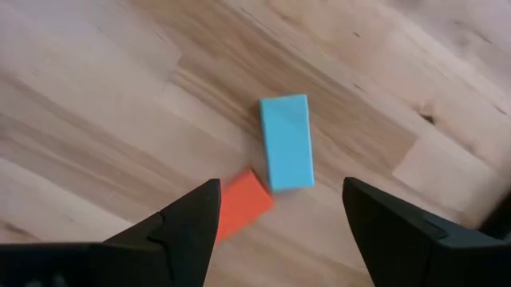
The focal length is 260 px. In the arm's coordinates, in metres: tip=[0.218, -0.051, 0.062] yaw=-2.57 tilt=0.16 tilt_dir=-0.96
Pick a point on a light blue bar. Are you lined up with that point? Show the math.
Light blue bar: at (285, 143)
Where the gripper would land: (277, 152)
Offset right in the image ≈ 0.005 m
Offset up in the image ≈ 0.006 m
Image right, in the arm's axes = (cos(yaw), sin(yaw)) = (cos(-2.57), sin(-2.57)) = (-0.841, -0.541)
Image up, in the arm's axes = (-sin(yaw), cos(yaw)) = (0.541, -0.841)
Move = offset right × image right + offset up × image up = 0.005 × (-0.841, -0.541) + 0.006 × (0.541, -0.841) = (-0.001, -0.008) m
Target = tip + move = (0.218, -0.051) + (-0.001, -0.008) = (0.217, -0.059) m
Distance to move = √((-0.001)² + (-0.008)²) = 0.008 m
Lined up (within 0.02 m)? 0.008 < 0.02, so yes
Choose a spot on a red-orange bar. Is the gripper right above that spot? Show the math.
Red-orange bar: at (240, 202)
Where the gripper would land: (277, 152)
Offset right in the image ≈ -0.024 m
Offset up in the image ≈ -0.034 m
Image right, in the arm's axes = (cos(yaw), sin(yaw)) = (cos(-2.57), sin(-2.57)) = (-0.841, -0.541)
Image up, in the arm's axes = (-sin(yaw), cos(yaw)) = (0.541, -0.841)
Move = offset right × image right + offset up × image up = -0.024 × (-0.841, -0.541) + (-0.034) × (0.541, -0.841) = (0.002, 0.042) m
Target = tip + move = (0.218, -0.051) + (0.002, 0.042) = (0.220, -0.009) m
Distance to move = √(0.002² + 0.042²) = 0.042 m
Lined up (within 0.02 m)? 0.042 ≥ 0.02, so no
